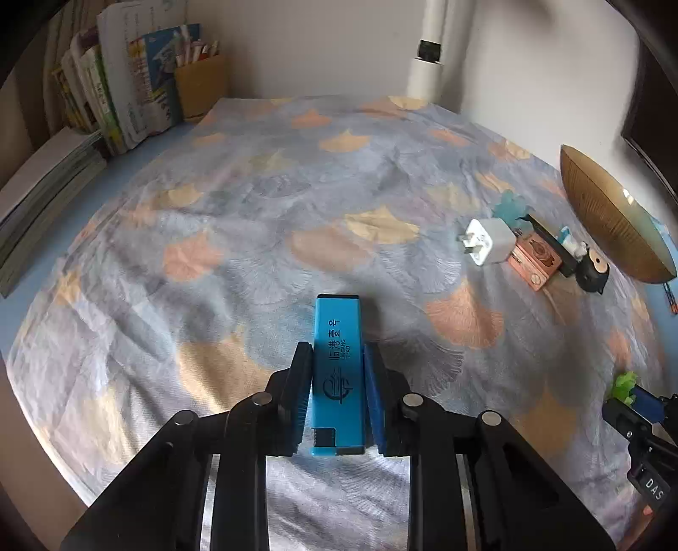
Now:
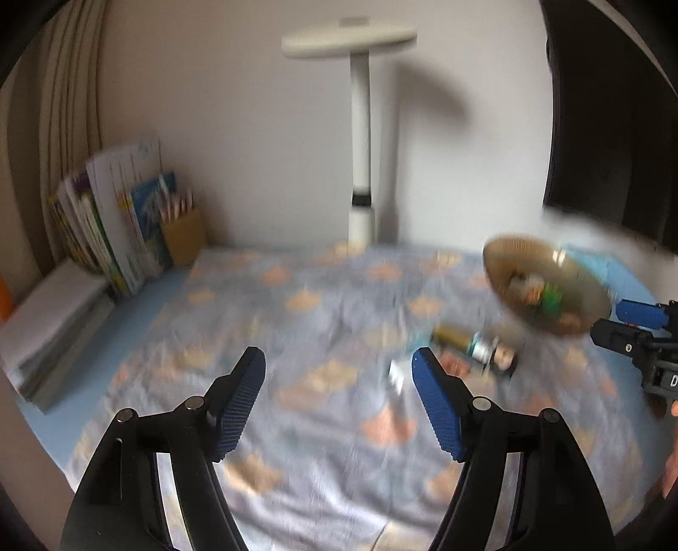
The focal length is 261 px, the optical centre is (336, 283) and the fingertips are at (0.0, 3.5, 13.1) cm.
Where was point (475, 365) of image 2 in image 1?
[566, 259]
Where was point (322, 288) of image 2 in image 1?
[370, 132]
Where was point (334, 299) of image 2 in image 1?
[386, 143]
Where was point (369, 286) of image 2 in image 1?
[431, 142]
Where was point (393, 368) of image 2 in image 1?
[474, 225]
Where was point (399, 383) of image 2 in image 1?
[484, 247]
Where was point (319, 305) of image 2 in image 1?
[366, 146]
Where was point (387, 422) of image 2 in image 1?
[466, 306]
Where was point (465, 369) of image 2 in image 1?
[556, 260]
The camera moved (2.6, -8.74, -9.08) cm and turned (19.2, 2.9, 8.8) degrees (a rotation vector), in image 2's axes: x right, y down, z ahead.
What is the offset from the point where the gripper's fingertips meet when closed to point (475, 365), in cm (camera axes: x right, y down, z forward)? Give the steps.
Same point in image 1: (566, 259)
Lens distortion: too large to triangulate
Depth by eye ≈ 25.7 cm
Right of the camera ≈ 15.9 cm
Down from the camera ≈ 9.4 cm
Offset = (right, down, depth) - fingertips = (15.9, 9.4, 25.7) - (0.0, 3.5, 13.1) = (15.9, 5.9, 12.6) cm
Between the fingers? no
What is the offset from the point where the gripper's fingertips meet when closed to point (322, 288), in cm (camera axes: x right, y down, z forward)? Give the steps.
Same point in image 1: (370, 132)
Lens distortion: too large to triangulate
Depth by eye ≈ 39.5 cm
Right of the camera = (x - centre x) * depth / focal length = (322 - 336) * 39.5 / 261 = -2.1 cm
Down from the camera = (y - centre y) * depth / focal length = (288 - 283) * 39.5 / 261 = 0.8 cm
Offset = (right, down, depth) - fingertips = (-2.1, 0.8, 39.5) - (0.0, 3.5, 13.1) = (-2.1, -2.7, 26.4) cm
Between the fingers? no
